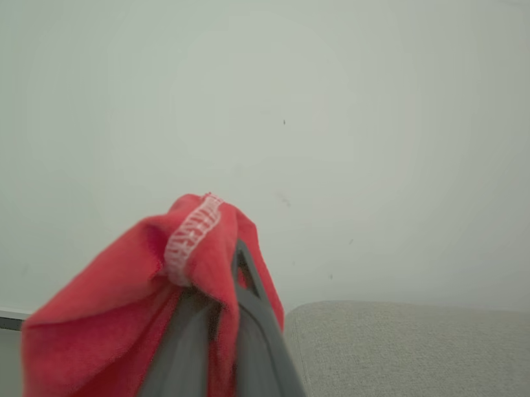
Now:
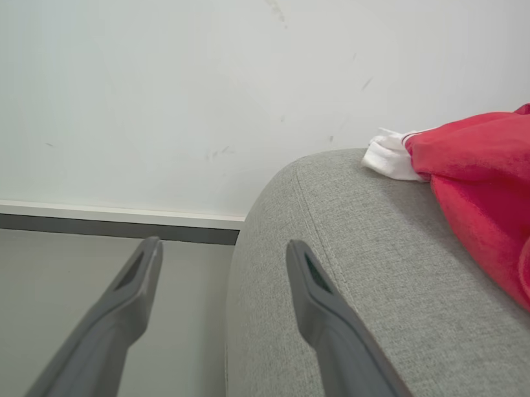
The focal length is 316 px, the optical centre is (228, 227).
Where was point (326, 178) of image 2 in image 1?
[310, 326]
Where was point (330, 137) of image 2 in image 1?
[332, 275]
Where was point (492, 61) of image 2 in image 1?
[444, 221]
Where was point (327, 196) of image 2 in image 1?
[309, 340]
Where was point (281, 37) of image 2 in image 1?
[290, 217]
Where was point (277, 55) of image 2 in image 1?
[288, 227]
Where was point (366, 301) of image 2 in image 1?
out of view
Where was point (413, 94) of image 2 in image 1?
[388, 245]
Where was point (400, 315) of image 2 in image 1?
out of view
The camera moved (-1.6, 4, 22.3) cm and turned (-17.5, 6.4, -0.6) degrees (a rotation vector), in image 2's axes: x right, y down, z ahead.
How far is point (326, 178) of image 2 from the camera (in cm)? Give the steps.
Match in image 1: (310, 326)
Lens distortion: small
Corrected for the turn = (310, 326) rotated by (17.5, -6.4, 0.6) degrees = (270, 226)
Parallax in x = 270 - 326 = -56 px
Pixels from centre = 270 - 228 = 42 px
Depth = (focal length * move right - pixels from centre * move ahead) / parallax = (316 * (-1.6) - 42 * 22.3) / (-56) = (-505.6 - 936.6) / (-56) = -1442.2 / (-56) = 25.8 cm
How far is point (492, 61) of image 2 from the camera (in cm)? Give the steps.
Match in image 1: (444, 221)
Lens distortion: too large to triangulate
Depth ≈ 46.5 cm
